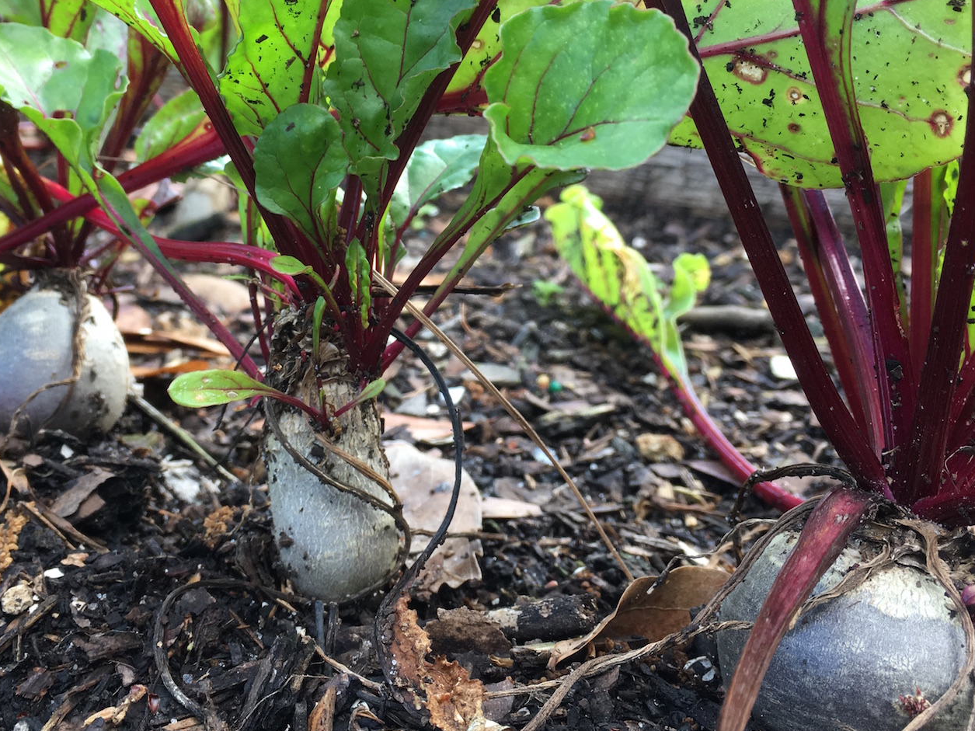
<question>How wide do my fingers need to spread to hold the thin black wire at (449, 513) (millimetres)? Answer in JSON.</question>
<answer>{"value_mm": 2}</answer>
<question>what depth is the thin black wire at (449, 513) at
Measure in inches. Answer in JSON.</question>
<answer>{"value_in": 8.5}</answer>
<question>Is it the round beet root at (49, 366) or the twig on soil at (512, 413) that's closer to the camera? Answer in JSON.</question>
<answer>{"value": "twig on soil"}</answer>
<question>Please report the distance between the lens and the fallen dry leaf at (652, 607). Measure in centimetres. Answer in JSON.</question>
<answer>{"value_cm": 22.9}</answer>
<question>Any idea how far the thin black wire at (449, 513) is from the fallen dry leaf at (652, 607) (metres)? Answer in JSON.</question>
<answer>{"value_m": 0.050}</answer>
